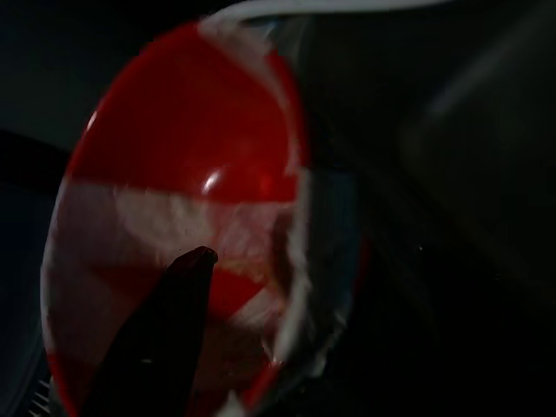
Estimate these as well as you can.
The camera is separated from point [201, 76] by 16.6 centimeters.
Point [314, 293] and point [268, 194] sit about 9.9 centimeters from each other.
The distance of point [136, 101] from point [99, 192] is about 5.3 centimeters.
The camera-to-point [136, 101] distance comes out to 17.6 centimeters.
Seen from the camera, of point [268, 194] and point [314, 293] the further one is point [268, 194].
